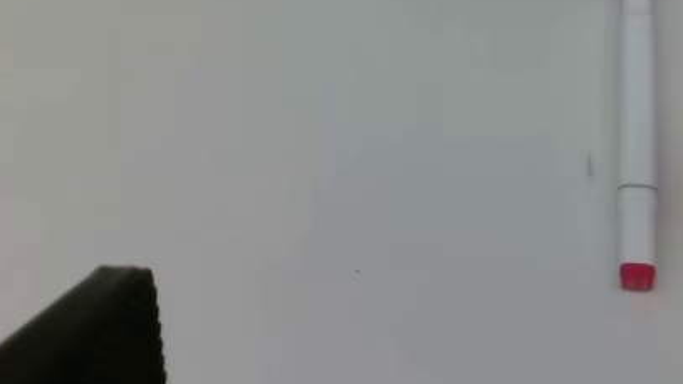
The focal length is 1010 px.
My fingers vs the marker: how far apart, left to right?
Options: 6.9 centimeters left | 6.9 centimeters right
Answer: 6.9 centimeters right
What distance separates the marker from the camera?
Options: 159.0 centimeters | 99.3 centimeters | 62.1 centimeters | 38.8 centimeters
Answer: 38.8 centimeters
